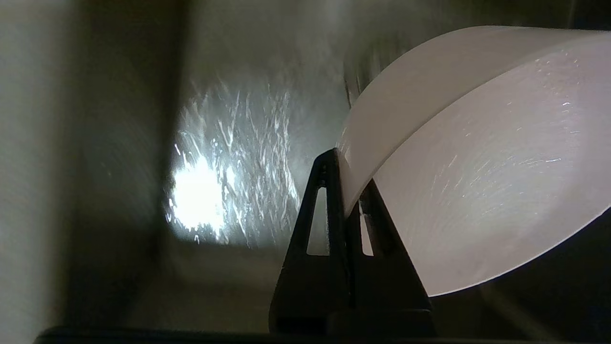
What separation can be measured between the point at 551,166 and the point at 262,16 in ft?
1.01

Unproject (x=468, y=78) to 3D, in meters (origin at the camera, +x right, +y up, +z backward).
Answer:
(0.040, 0.024, -0.077)

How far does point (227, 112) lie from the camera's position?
35.2 cm

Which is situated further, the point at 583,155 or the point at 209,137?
the point at 209,137

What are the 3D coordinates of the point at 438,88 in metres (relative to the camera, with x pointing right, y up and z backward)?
(0.035, 0.023, -0.082)

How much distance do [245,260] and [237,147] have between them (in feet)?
0.46

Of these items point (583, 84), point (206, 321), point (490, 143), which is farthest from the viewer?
point (206, 321)

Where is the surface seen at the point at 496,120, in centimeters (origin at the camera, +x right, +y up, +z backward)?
(8.4, 2.4, -13.7)

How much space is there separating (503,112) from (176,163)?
318mm

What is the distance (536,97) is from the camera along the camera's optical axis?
0.414 feet

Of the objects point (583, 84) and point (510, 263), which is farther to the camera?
point (510, 263)

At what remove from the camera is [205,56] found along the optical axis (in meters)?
0.34

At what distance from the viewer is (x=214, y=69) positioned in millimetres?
339

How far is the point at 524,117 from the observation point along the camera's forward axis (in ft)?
0.44

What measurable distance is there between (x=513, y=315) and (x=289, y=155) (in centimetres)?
38.7

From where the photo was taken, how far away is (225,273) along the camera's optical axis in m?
0.38

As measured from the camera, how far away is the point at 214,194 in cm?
36.4

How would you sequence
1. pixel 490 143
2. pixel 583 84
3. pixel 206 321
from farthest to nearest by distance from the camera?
pixel 206 321, pixel 490 143, pixel 583 84

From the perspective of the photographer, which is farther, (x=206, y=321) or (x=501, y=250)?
(x=206, y=321)

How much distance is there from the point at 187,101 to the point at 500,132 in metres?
0.31

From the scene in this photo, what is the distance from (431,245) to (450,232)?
1.2 centimetres

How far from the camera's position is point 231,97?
350mm

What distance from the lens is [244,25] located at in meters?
0.34
